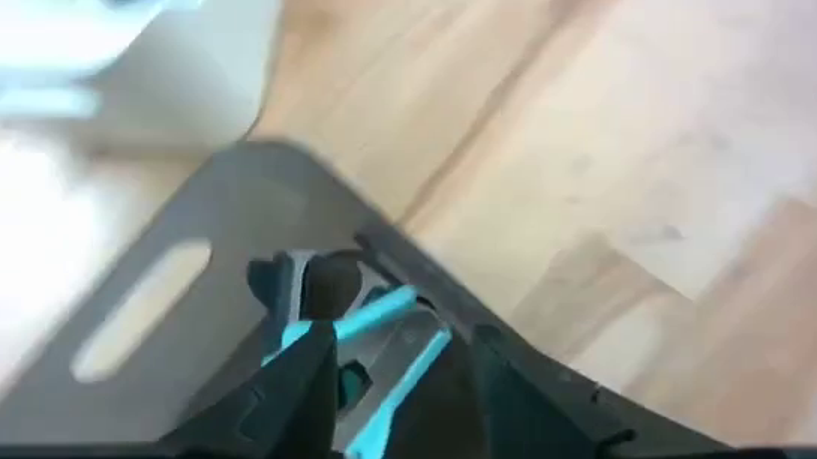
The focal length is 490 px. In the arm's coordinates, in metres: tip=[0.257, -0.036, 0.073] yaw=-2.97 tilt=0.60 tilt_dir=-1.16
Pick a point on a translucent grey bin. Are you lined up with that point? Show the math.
Translucent grey bin: at (162, 285)
Spot straight below the gripper: (419, 353)
Offset right in the image: about -0.121 m
Offset up in the image: about 0.035 m
Image right, in the arm's axes = (cos(yaw), sin(yaw)) = (cos(-2.97), sin(-2.97)) = (-0.985, -0.171)
Image up, in the arm's axes = (-sin(yaw), cos(yaw)) = (0.171, -0.985)
Move = offset right * image right + offset up * image up = -0.121 * (-0.985, -0.171) + 0.035 * (0.171, -0.985) = (0.125, -0.014) m
Target = tip + move = (0.257, -0.036) + (0.125, -0.014) = (0.382, -0.050) m
Distance to move = sqrt(0.125^2 + (-0.014)^2) = 0.126 m
Lined up (within 0.02 m)? 0.126 >= 0.02, so no
